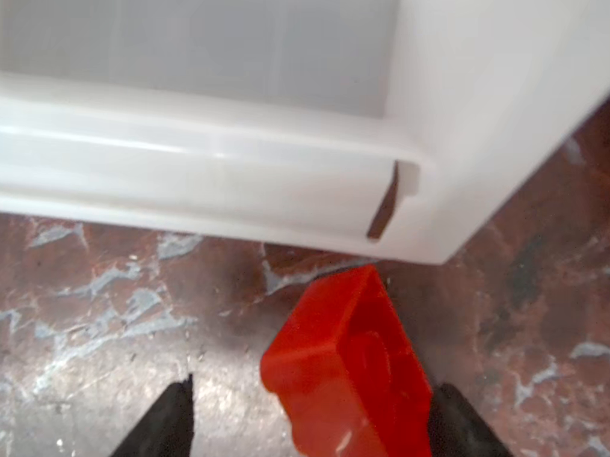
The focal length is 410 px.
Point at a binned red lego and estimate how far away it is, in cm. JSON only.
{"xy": [342, 371], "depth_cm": 8.5}
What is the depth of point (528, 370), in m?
0.12
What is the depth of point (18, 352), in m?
0.12
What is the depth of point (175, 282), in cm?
11.4
